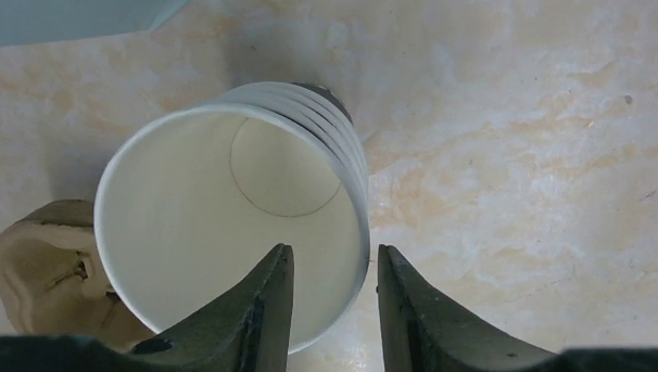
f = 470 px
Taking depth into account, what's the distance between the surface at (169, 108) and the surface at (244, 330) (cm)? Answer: 26.6
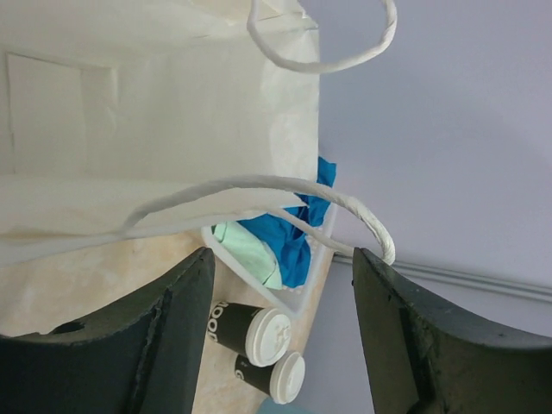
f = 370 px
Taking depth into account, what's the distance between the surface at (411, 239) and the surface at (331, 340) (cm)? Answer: 37.1
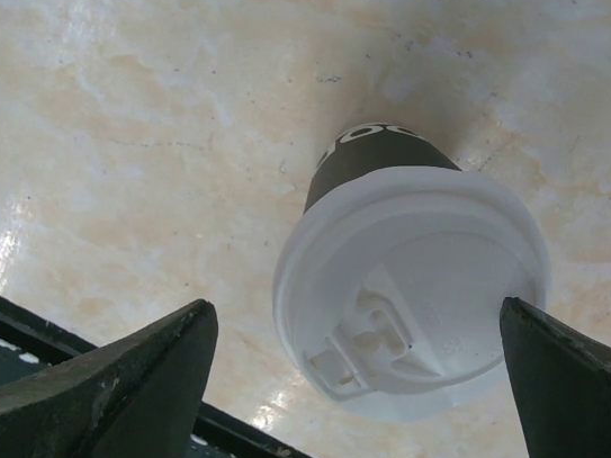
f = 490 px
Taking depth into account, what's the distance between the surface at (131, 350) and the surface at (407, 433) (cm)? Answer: 27.6
